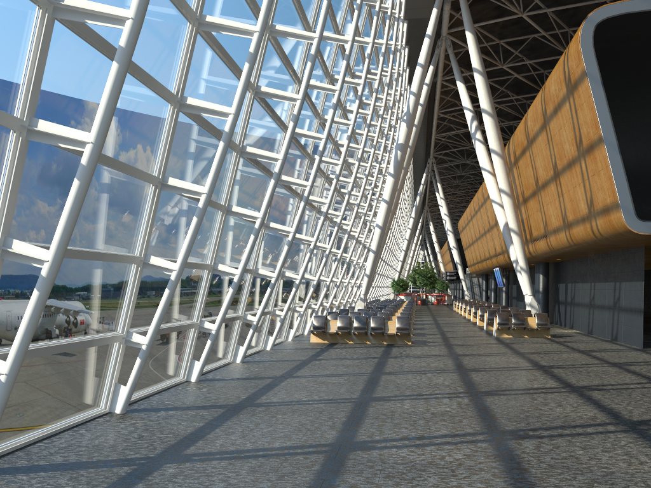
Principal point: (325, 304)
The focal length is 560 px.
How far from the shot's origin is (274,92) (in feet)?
33.5

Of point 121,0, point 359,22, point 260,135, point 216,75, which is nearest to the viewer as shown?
point 121,0

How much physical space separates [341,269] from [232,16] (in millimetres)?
19209

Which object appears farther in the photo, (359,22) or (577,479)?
(359,22)

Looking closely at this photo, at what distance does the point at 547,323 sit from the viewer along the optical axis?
66.1ft

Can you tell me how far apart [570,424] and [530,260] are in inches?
784

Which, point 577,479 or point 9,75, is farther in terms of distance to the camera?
point 577,479

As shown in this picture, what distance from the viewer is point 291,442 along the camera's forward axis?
254 inches

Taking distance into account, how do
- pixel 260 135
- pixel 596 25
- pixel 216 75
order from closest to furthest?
1. pixel 216 75
2. pixel 260 135
3. pixel 596 25

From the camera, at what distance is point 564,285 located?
83.5 feet

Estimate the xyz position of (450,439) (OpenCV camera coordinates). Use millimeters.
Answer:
(1474, 1588, 6611)

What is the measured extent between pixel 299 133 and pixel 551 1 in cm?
2556

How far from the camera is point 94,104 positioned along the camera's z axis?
606cm

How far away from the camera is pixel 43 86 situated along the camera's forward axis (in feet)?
17.3

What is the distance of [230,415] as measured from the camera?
7826 mm

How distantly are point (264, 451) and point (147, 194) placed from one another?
3885 mm

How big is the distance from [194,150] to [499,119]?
47.8 metres

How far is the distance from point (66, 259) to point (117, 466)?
238 centimetres

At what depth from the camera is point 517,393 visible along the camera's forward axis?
9479 millimetres

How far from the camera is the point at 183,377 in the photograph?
420 inches

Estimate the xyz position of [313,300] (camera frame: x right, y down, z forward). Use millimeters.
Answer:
(-470, -158, 22417)

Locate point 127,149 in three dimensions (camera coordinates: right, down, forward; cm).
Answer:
(-244, -191, 689)

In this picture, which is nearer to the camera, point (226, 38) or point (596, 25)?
point (226, 38)
